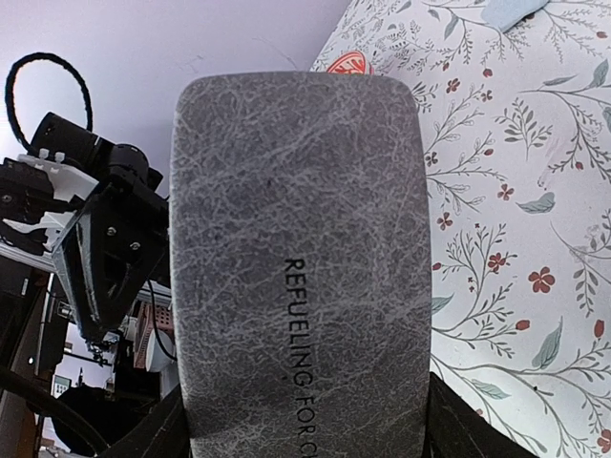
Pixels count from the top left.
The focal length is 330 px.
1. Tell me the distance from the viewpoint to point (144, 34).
50.5 centimeters
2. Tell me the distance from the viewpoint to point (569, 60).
16.5 centimeters
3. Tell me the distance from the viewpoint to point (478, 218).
21.2 centimeters
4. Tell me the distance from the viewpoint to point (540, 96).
18.5 centimeters
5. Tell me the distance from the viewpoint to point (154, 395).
298.9 centimeters
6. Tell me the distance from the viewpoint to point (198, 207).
7.6 centimeters
